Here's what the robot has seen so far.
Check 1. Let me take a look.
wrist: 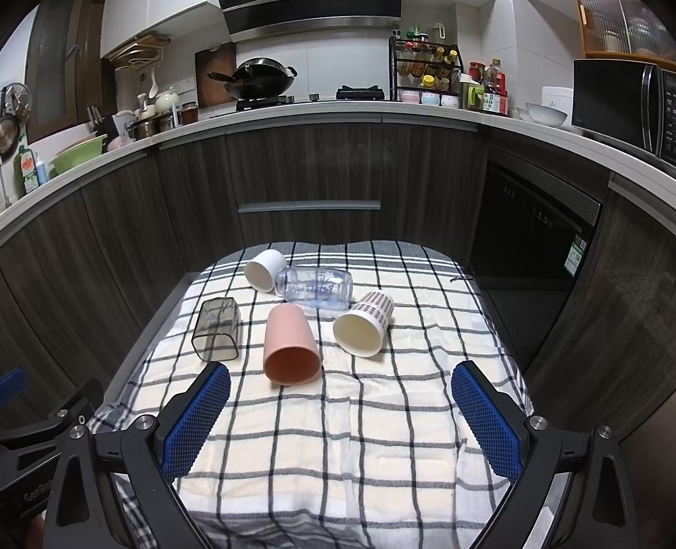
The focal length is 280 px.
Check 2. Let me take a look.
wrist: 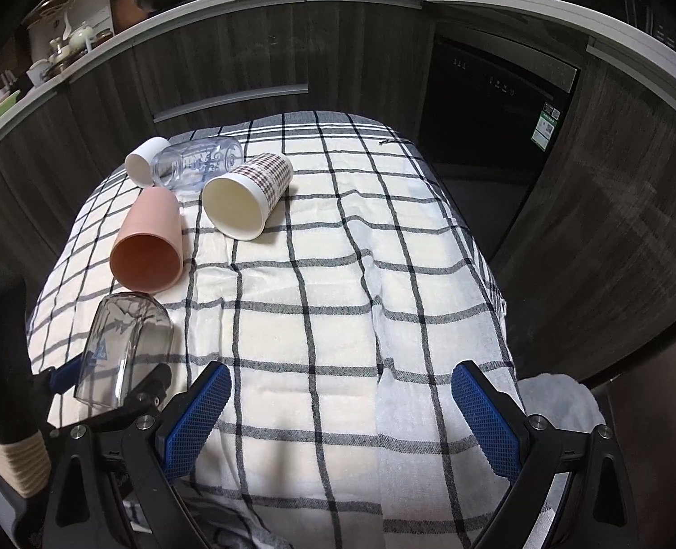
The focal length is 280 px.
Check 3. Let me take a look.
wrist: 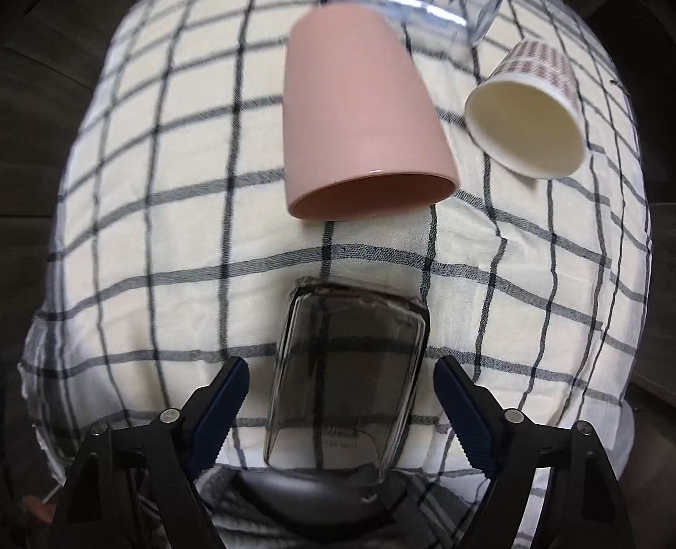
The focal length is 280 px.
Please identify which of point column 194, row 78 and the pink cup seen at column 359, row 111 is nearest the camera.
the pink cup seen at column 359, row 111
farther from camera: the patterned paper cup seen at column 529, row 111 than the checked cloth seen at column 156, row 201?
no
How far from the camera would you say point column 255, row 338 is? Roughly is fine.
6 in
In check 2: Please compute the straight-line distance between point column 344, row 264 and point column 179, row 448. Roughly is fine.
8 in
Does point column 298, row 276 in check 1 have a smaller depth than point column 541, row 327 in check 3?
no
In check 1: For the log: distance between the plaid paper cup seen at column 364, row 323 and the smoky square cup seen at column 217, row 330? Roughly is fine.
9 in
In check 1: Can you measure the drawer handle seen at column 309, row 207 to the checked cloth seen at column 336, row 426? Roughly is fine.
36 in
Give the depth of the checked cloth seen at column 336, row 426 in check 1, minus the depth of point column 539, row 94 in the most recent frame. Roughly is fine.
8 in
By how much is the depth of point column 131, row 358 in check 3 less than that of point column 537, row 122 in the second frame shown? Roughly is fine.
7 in
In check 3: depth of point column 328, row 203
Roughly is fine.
5 in
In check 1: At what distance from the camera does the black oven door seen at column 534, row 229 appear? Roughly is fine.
24 in
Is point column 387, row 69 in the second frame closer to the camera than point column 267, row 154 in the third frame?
no
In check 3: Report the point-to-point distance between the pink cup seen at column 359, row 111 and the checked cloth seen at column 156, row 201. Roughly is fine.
6 in
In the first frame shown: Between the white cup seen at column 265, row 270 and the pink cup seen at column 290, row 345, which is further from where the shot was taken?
the white cup
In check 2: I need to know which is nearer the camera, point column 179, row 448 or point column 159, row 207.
point column 179, row 448
